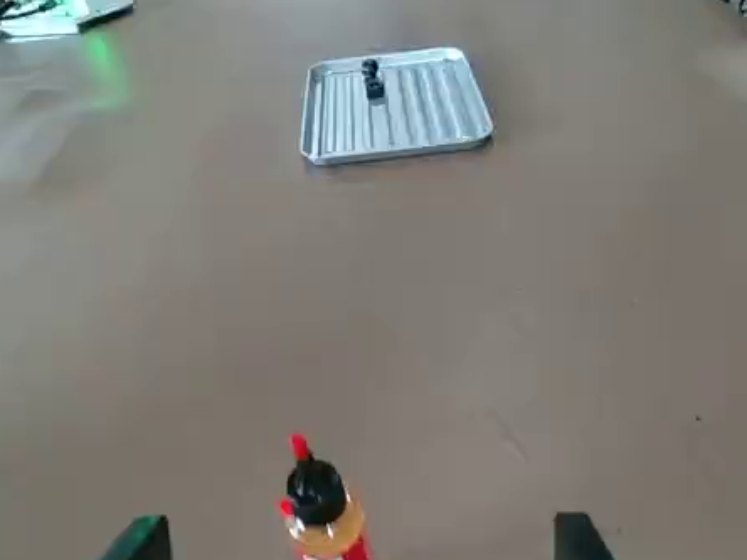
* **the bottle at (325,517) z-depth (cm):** 26.0
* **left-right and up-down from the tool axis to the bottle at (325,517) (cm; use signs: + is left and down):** [+2.3, +4.9]
